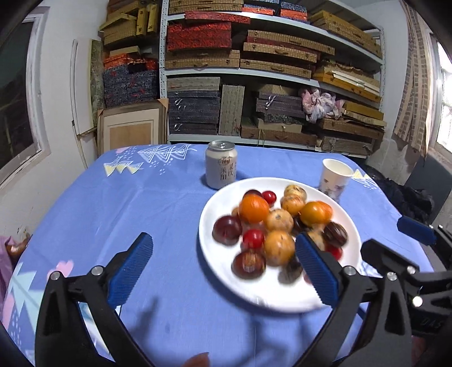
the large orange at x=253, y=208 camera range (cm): 23.4
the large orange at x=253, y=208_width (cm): 4.2
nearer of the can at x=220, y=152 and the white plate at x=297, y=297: white plate
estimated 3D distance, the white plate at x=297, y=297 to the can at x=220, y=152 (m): 0.271
